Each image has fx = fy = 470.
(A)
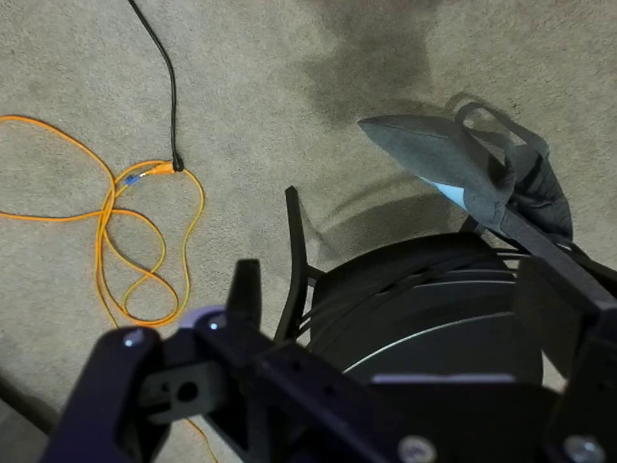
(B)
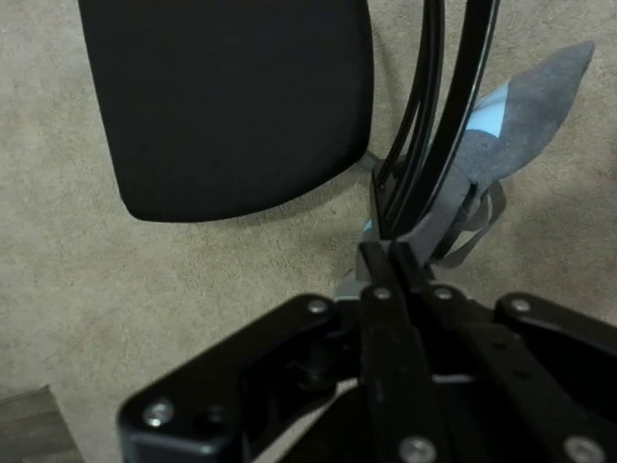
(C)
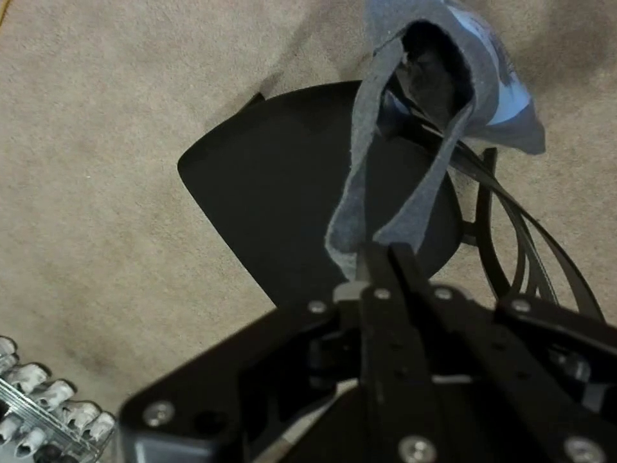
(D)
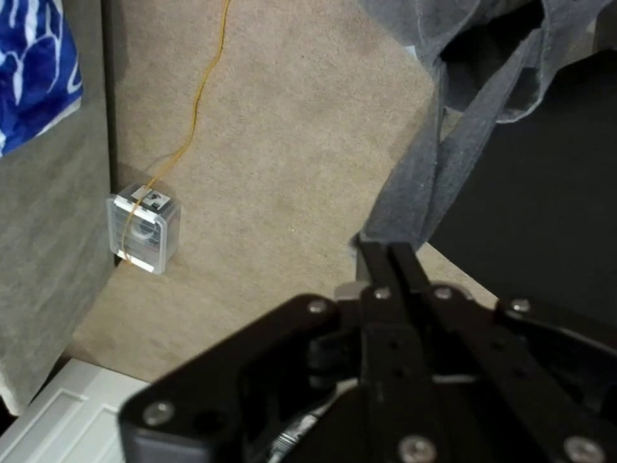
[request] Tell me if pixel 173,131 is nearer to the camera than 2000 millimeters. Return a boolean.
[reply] True
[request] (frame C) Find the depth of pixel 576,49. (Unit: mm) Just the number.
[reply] 1027
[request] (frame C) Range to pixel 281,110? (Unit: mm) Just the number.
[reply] 776
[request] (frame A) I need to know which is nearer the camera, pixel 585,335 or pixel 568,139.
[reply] pixel 585,335
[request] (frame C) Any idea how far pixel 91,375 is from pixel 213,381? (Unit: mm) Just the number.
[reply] 2315
